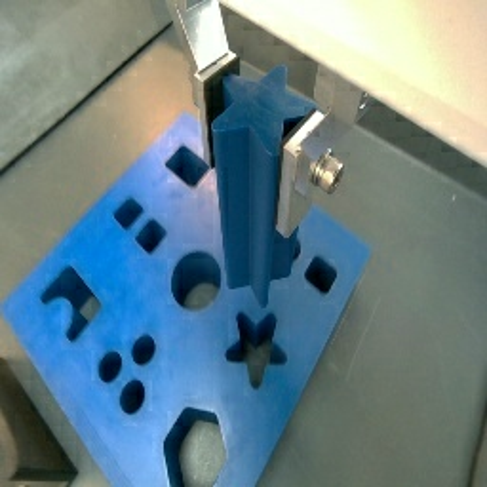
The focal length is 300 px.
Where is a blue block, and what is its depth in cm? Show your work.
Location: (101, 320)
Edge pixels: (65, 238), (295, 404)
Size in pixels = √((295 - 65)² + (404 - 238)²) = 284 px
True size ≈ 23.0 cm
Depth = focal length · true size / size in pixels = 300 · 23.0 / 284 = 24.3 cm
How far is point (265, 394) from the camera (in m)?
0.21
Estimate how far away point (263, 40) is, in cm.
42.0
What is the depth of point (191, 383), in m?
0.22
